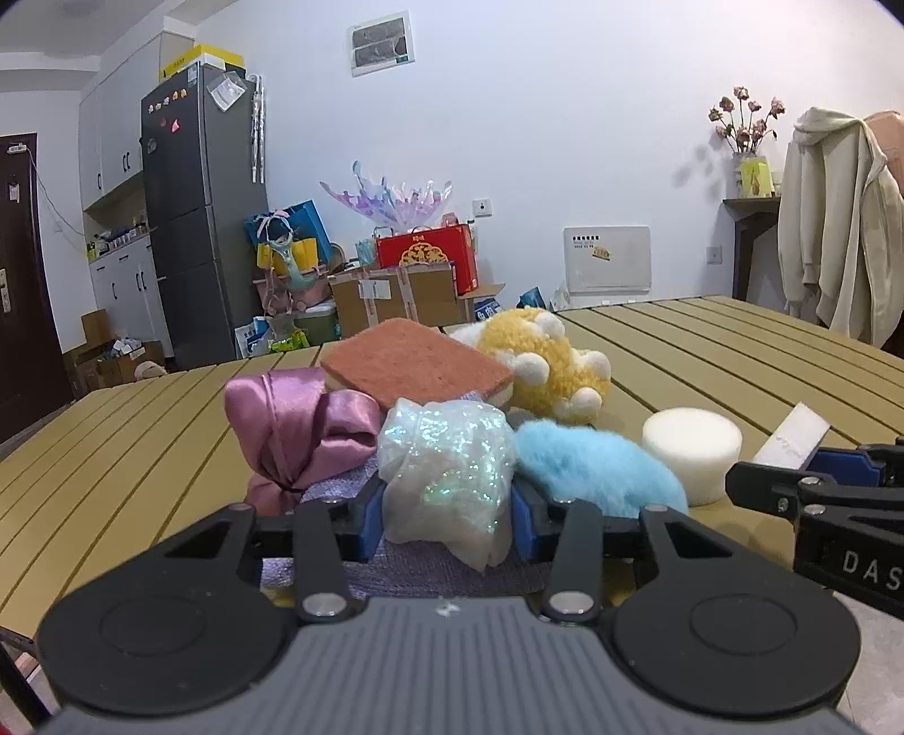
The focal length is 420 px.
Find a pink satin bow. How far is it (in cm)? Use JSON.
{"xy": [288, 424], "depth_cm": 17.1}
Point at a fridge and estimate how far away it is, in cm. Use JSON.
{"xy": [198, 210], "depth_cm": 172.7}
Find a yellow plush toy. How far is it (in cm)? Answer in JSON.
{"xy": [548, 362], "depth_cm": 25.0}
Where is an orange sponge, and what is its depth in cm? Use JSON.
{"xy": [413, 362], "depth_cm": 24.1}
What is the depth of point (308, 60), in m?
1.83
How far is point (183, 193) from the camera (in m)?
1.71
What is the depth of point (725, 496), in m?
0.19
